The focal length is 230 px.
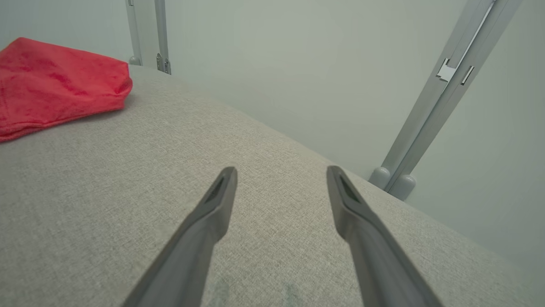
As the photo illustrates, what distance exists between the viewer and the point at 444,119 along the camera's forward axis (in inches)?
17.34

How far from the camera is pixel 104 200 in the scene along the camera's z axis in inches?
7.16

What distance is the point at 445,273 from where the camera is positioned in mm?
185

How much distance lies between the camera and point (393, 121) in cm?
49.5

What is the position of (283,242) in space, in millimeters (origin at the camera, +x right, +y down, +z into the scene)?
(9, 71, 179)

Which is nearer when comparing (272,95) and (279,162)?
(279,162)

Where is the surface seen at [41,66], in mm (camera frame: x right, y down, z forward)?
(-295, -111, 273)

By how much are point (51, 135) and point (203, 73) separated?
64.3 cm

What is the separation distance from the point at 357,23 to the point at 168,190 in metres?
0.488

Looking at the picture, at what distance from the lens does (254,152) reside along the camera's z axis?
0.918 feet

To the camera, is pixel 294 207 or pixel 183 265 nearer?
pixel 183 265

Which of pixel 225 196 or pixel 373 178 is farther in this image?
pixel 373 178

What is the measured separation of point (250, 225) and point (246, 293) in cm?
5.3

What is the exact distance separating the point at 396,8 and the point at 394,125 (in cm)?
22.9

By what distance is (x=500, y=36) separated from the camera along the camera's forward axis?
0.351m

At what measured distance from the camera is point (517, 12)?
12.93 inches

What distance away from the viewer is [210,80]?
0.811 metres

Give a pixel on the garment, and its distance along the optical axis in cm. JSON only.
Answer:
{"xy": [49, 86], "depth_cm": 25.2}
